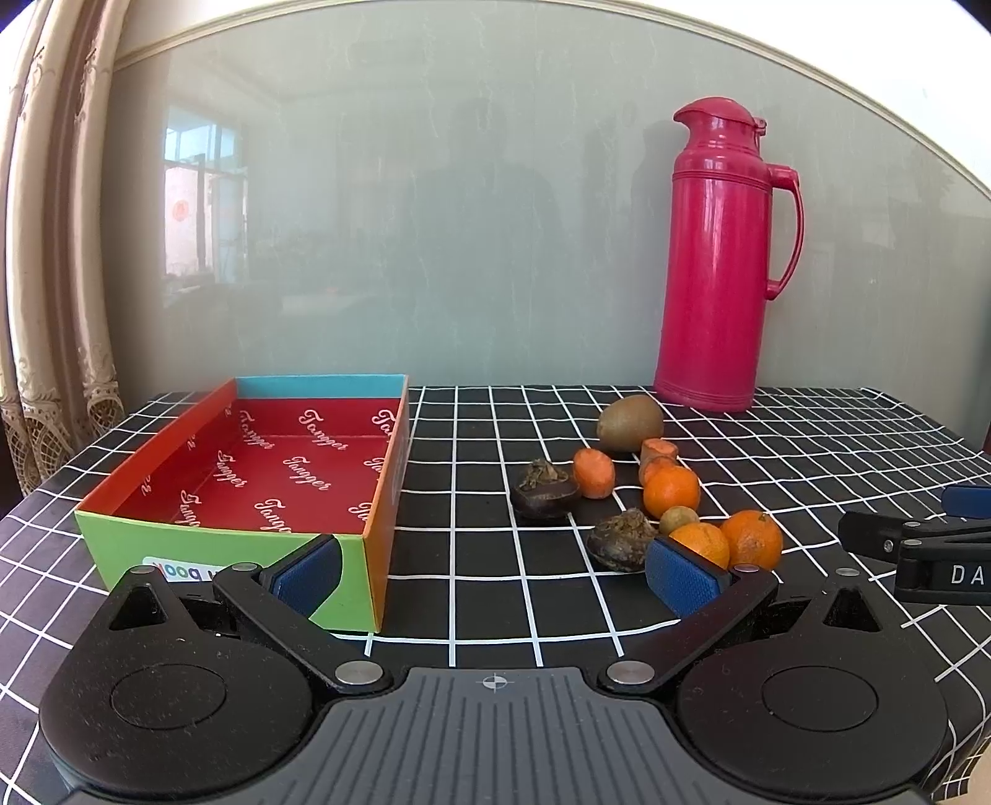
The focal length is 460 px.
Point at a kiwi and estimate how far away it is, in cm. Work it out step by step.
Location: (631, 420)
Edge pixels: (628, 396), (631, 451)
Apparent size = √((631 - 628)² + (451 - 396)²) = 55 px
Physical size ≈ 4.7 cm
Distance = focal length · physical size / apparent size = 460 · 4.7 / 55 = 39.3 cm
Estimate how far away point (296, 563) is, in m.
0.103
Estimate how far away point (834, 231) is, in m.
0.549
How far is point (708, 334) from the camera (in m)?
0.488
